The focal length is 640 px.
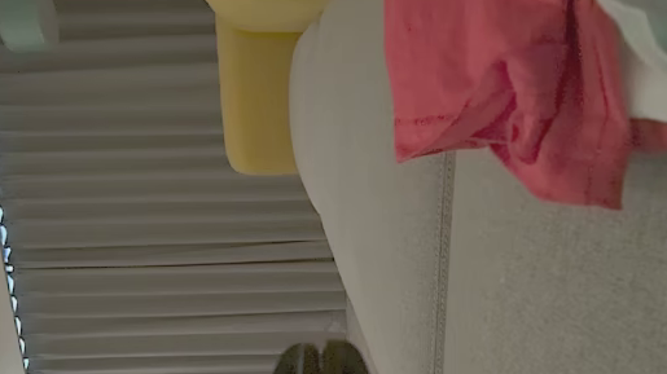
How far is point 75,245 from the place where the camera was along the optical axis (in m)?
3.723

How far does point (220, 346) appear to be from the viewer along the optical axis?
3877 millimetres

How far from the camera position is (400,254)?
0.645 metres

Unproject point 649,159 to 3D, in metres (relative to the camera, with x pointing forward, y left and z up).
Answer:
(0.185, -0.088, 0.007)

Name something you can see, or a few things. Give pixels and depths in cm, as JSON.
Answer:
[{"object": "garment", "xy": [508, 14], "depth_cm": 17.8}]

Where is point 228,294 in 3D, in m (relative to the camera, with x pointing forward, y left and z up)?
(3.835, 0.642, -0.652)

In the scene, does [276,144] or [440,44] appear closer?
[440,44]

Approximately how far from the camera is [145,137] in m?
3.670

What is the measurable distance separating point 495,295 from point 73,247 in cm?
380.2

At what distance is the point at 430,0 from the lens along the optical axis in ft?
0.730

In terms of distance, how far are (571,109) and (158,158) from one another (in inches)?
144.86

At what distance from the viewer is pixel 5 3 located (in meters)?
2.979

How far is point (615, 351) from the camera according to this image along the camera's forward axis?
19.1 centimetres

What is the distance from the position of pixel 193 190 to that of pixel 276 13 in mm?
1983

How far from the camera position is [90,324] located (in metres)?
3.795

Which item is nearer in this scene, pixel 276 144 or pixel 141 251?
pixel 276 144

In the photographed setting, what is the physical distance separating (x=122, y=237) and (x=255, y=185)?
2.776 feet

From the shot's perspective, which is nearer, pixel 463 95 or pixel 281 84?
pixel 463 95
